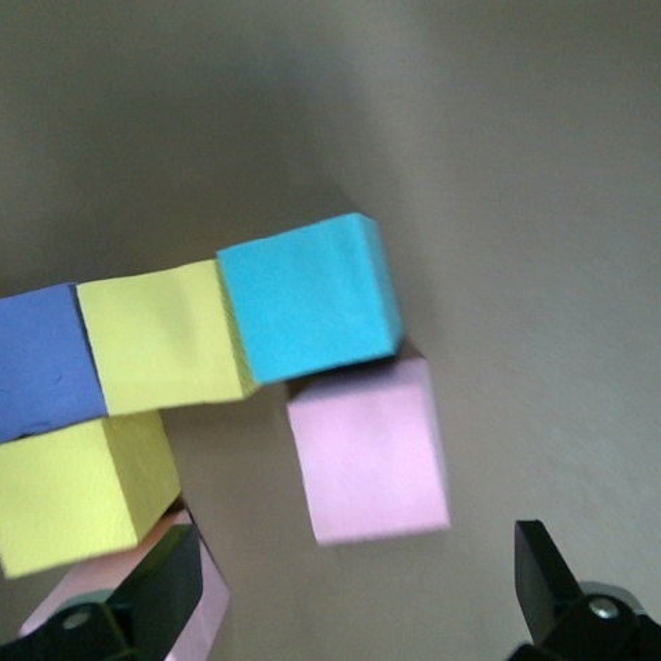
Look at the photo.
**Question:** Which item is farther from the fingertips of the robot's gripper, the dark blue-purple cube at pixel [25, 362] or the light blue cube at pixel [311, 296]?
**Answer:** dark blue-purple cube

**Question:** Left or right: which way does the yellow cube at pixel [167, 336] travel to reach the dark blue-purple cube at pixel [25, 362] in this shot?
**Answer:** left

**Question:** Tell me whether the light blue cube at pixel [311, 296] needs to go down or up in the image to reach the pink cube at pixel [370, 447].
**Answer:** down

